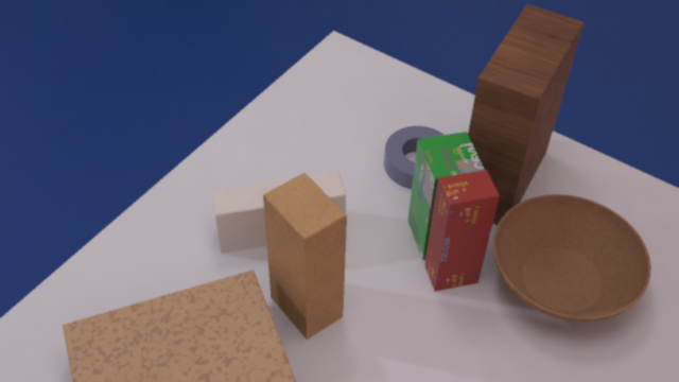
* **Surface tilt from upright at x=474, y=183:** 90 deg
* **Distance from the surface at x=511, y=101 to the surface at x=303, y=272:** 0.20 m
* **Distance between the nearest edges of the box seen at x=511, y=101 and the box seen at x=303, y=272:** 0.15 m
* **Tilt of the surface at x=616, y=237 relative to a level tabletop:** 55 deg
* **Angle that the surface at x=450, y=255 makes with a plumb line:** 0 deg
